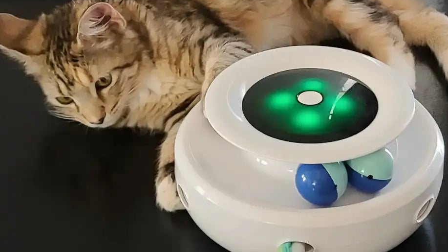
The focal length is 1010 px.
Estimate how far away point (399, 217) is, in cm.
81.1
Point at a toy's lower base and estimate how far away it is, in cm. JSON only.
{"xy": [282, 214], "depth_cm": 79.7}
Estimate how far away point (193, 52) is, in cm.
118.5
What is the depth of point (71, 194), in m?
0.944
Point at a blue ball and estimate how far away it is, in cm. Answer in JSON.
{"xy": [321, 182], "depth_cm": 79.9}
